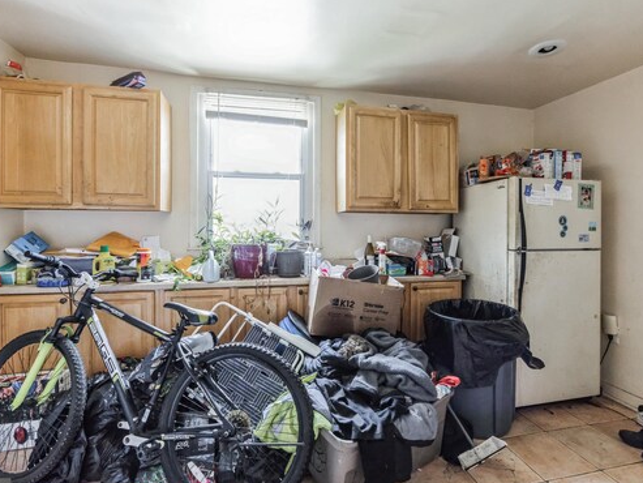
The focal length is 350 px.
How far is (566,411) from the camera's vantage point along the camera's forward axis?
250 centimetres

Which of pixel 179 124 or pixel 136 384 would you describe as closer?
pixel 136 384

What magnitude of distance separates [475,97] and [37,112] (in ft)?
11.1

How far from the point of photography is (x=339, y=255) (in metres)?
3.06

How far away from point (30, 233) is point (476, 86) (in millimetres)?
3567

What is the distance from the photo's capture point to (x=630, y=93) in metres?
2.46

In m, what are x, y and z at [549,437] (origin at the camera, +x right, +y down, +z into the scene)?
(1.45, 1.24, 2.19)

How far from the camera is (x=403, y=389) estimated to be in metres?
1.73

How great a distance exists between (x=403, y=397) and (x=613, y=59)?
267 centimetres

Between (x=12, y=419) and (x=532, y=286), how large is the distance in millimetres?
3275

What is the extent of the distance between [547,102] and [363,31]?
7.19 ft

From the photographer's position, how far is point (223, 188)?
289 centimetres

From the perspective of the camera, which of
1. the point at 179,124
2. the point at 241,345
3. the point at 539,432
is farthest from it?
the point at 179,124

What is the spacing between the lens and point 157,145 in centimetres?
246

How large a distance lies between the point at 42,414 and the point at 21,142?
164 cm

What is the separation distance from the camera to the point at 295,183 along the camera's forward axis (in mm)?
3011

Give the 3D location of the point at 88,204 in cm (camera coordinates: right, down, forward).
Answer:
(-155, -25, 240)

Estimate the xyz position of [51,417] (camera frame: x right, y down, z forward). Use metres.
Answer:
(-1.39, 0.91, 1.92)

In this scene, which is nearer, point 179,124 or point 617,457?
point 617,457

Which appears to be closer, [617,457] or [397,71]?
[617,457]

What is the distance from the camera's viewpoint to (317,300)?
2190mm

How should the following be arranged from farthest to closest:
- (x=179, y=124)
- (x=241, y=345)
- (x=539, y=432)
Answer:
(x=179, y=124) → (x=539, y=432) → (x=241, y=345)

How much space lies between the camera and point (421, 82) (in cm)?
281
